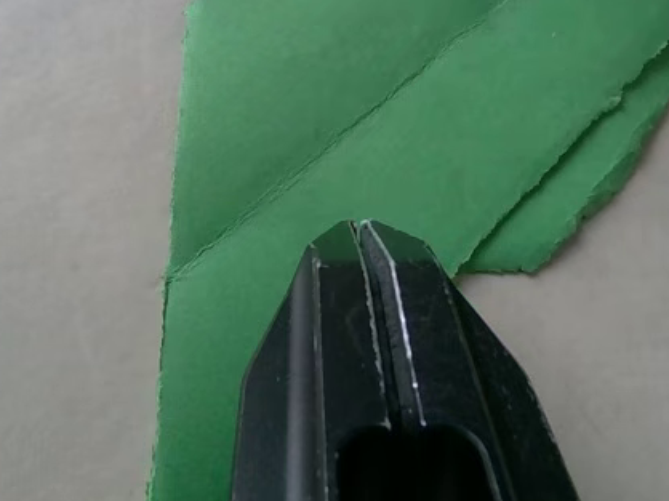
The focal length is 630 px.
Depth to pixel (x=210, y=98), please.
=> 11.8 cm
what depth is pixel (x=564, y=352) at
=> 10.7 cm
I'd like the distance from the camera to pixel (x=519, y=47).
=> 12.7 cm
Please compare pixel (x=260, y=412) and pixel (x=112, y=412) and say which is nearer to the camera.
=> pixel (x=260, y=412)
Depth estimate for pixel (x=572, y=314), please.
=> 11.0 cm
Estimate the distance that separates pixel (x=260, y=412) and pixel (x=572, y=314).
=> 6.7 cm
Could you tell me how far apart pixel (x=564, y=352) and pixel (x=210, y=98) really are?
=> 7.7 cm
